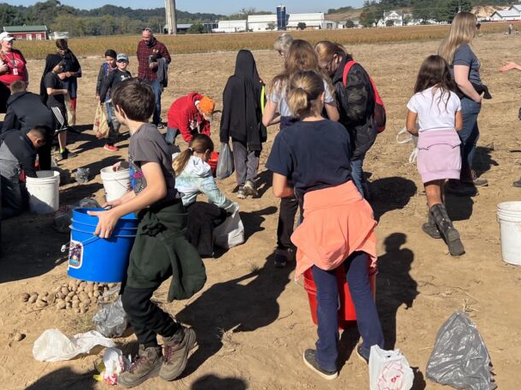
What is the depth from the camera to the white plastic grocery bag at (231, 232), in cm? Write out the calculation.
Opposite edges: (232, 213), (232, 248)
Actual size parallel to the image plane: about 32.7 cm
Apparent size = 248 - 213 = 35 px
Focal length: about 590 px
Distance from the camera = focal length * actual size / apparent size = 590 * 32.7 / 35 = 551.2 cm
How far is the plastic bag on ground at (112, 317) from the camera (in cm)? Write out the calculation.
Opposite edges: (117, 297), (117, 337)
Actual size parallel to the image plane: about 26.7 cm
Apparent size = 337 - 297 = 40 px
Distance from the camera = focal length * actual size / apparent size = 590 * 26.7 / 40 = 393.8 cm
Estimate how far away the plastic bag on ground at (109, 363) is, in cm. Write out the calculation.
Opposite edges: (119, 348), (105, 382)
Actual size parallel to the image plane: about 21.3 cm
Apparent size = sqrt((119 - 105)^2 + (382 - 348)^2) = 37 px
Distance from the camera = focal length * actual size / apparent size = 590 * 21.3 / 37 = 339.6 cm
